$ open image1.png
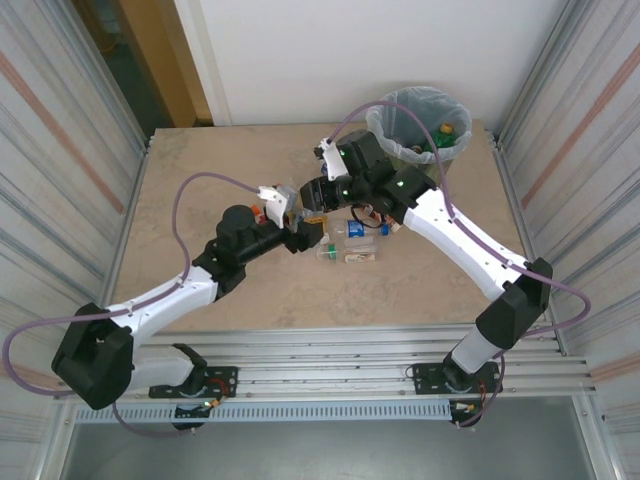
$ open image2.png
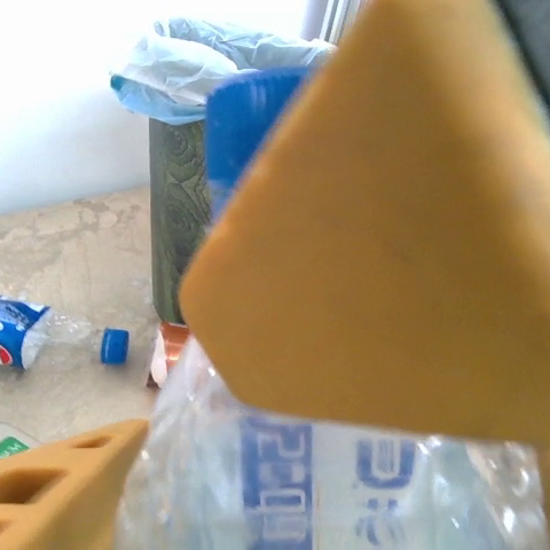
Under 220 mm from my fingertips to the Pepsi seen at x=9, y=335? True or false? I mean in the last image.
False.
